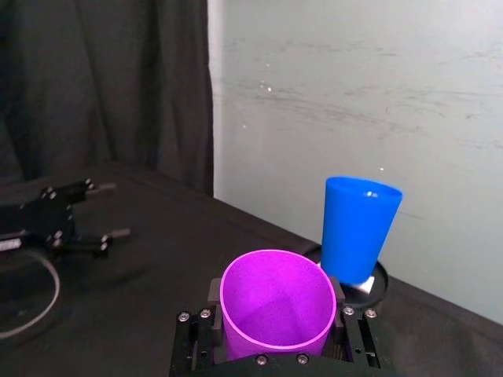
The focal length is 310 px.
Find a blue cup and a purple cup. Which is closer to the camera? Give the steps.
Blue cup: at (357, 228), depth ≈ 24.1 cm
Purple cup: at (276, 307), depth ≈ 17.4 cm
Depths: 17.4 < 24.1
Answer: purple cup
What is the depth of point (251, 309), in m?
0.174
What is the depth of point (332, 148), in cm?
74.4
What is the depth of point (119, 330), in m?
0.336
